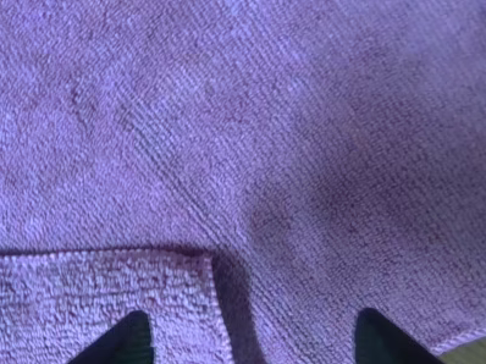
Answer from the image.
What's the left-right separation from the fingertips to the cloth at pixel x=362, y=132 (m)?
The lateral offset of the cloth at pixel x=362, y=132 from the gripper fingertips is 0.036 m to the right.

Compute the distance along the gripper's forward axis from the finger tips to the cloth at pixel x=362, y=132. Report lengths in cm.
Looking down the gripper's axis, the fingertips are behind the cloth at pixel x=362, y=132 by 5.0 cm.

